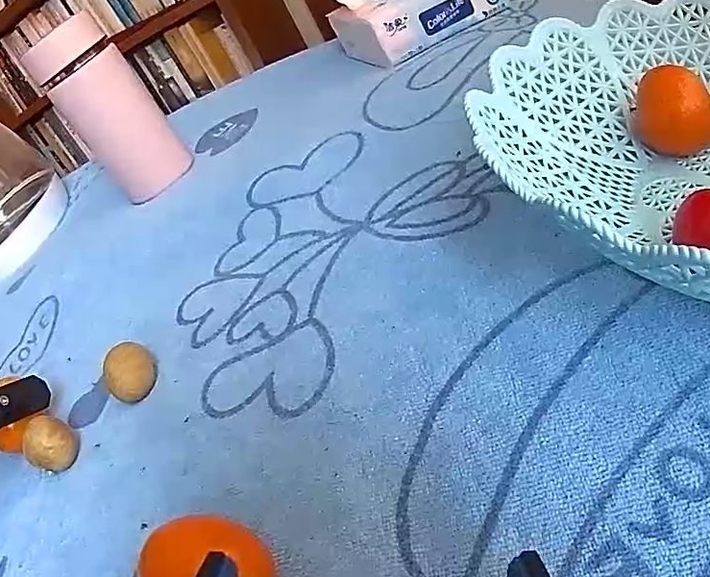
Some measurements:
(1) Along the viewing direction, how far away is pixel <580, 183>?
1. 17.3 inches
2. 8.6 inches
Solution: 2
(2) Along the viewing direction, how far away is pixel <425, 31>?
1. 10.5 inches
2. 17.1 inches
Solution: 2
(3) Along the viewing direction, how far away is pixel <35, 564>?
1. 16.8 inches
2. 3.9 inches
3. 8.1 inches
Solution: 3
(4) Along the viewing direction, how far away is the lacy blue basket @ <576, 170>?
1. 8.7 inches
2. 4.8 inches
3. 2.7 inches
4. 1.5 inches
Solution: 1
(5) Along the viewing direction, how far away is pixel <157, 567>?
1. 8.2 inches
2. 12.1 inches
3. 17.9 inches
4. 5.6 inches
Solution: 4
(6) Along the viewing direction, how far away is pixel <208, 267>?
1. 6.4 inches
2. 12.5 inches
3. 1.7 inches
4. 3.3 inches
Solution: 2
